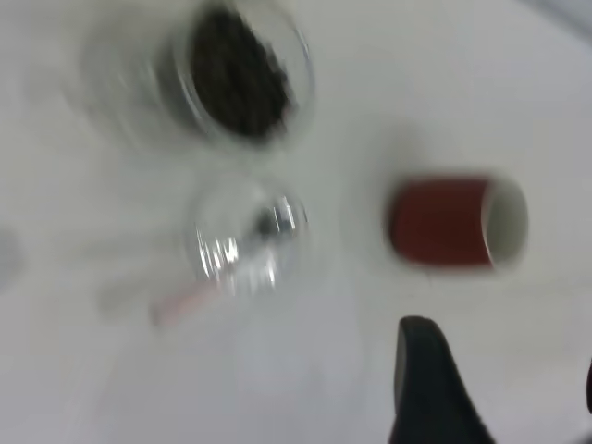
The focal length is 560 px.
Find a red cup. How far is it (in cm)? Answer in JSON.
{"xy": [449, 221], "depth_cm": 44.8}
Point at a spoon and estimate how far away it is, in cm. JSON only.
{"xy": [278, 224], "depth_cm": 40.5}
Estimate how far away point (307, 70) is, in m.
0.423
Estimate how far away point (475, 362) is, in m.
0.596
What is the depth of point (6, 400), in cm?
28.7
